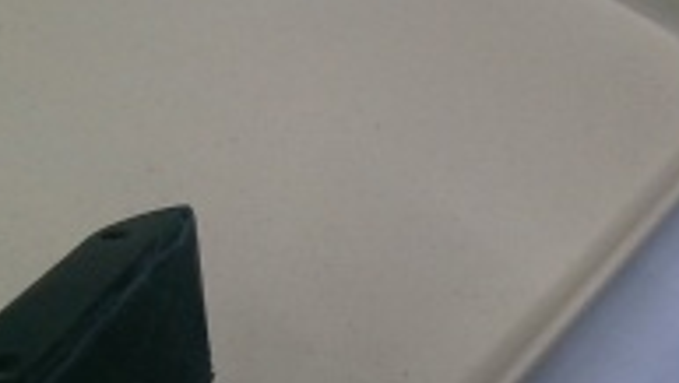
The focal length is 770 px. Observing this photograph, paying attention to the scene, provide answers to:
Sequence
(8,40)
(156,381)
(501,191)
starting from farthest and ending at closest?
(8,40) > (501,191) > (156,381)

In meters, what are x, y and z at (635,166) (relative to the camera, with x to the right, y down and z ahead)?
(0.067, -0.006, 0.165)

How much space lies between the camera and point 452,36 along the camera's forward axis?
19.2 centimetres

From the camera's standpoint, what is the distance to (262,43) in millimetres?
190

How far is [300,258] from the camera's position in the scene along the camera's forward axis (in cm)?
15.1

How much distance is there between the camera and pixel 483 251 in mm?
151

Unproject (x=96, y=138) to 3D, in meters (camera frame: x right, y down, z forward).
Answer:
(-0.050, -0.011, 0.171)

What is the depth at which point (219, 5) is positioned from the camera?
0.654 ft

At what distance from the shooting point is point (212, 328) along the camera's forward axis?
142 millimetres

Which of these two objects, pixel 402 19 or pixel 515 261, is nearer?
pixel 515 261

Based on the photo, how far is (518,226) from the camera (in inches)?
6.11

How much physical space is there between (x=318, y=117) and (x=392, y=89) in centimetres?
1.9

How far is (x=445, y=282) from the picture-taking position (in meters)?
0.147

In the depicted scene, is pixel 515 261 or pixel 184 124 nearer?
pixel 515 261

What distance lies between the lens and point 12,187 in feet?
0.532

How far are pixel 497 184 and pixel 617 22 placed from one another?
2.64 inches

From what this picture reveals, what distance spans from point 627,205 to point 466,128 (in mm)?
40

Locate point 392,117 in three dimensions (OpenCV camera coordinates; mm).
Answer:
(13, -17, 174)

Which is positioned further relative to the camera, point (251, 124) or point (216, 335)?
point (251, 124)

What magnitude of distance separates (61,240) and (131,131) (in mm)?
30

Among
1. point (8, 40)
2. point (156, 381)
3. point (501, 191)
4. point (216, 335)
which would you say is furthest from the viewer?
point (8, 40)

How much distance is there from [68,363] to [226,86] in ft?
0.393

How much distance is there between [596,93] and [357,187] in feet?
0.213
